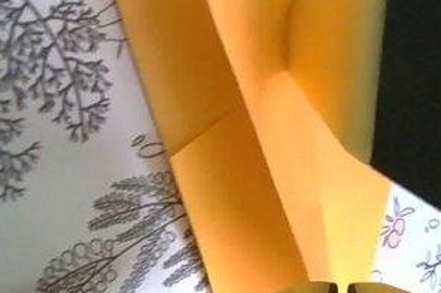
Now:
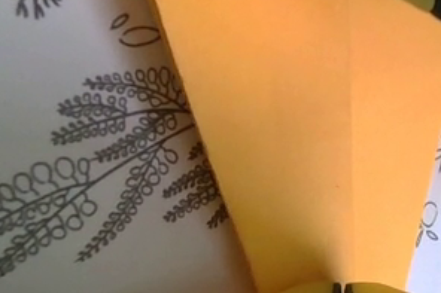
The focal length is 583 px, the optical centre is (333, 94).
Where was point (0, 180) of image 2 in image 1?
[53, 256]
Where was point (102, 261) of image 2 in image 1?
out of view
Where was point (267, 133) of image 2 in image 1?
[242, 218]
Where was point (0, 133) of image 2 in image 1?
[55, 222]
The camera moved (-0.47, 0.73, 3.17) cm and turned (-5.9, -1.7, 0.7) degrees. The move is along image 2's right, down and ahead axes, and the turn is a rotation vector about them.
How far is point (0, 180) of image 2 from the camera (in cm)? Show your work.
In image 1: (53, 256)
Lens distortion: small
With the camera's turn undone = (53, 256) rotated by (5.9, 1.7, -0.7) degrees = (82, 194)
Parallax in x = 82 - 0 = 82 px
Pixels from centre = 82 - 333 = -251 px
Depth = (focal length * move right - pixels from centre * move ahead) / parallax = (583 * (-0.47) - (-251) * 3.17) / 82 = (-274.01 - (-795.67)) / 82 = 521.66 / 82 = 6.4 cm
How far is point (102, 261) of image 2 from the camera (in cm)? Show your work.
In image 1: out of view, so can't triangulate
Depth by eye: about 7.3 cm
